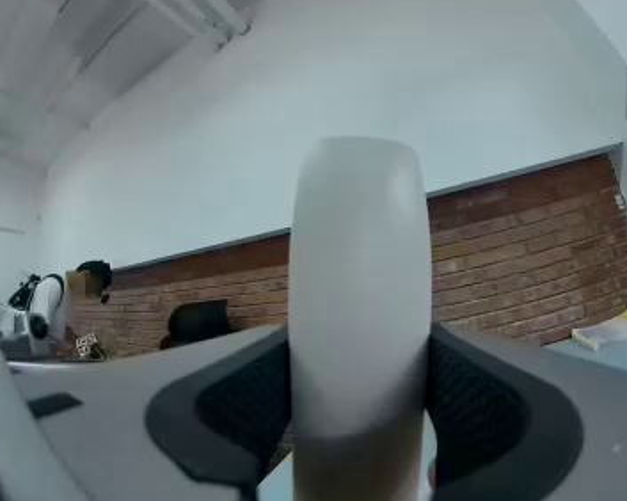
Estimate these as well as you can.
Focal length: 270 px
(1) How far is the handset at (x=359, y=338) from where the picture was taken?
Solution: around 0.084 metres
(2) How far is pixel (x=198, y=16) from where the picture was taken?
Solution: around 1.309 metres
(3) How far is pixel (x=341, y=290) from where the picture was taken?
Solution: around 0.084 metres
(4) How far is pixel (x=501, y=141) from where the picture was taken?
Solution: around 0.740 metres
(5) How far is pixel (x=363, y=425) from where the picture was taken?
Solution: around 0.086 metres
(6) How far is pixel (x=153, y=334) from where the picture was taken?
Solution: around 1.794 metres
